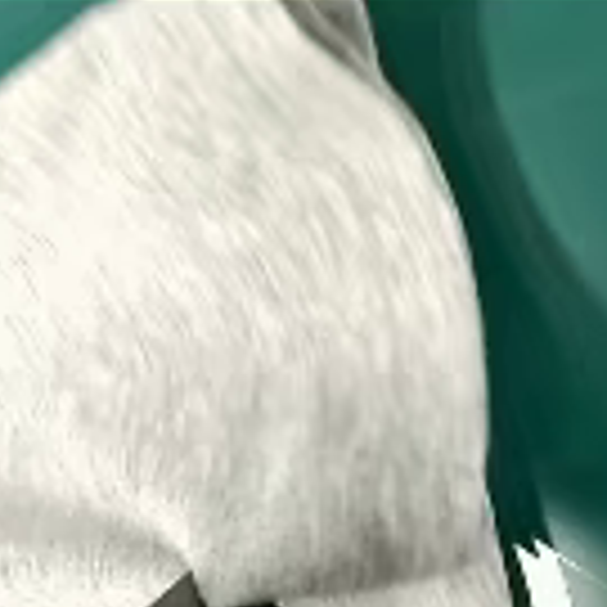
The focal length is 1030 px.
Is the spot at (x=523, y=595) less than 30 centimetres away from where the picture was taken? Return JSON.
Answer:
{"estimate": true}
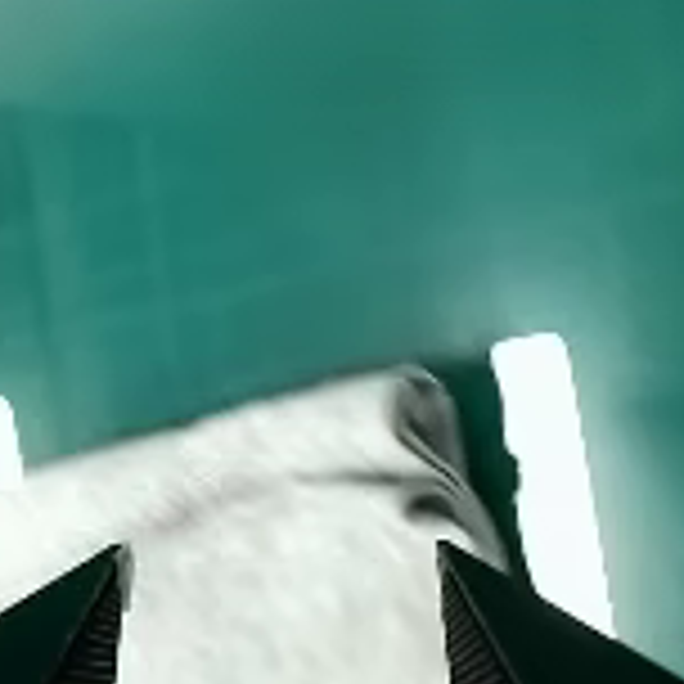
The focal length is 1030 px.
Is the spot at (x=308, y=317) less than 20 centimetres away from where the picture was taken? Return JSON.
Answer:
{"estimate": false}
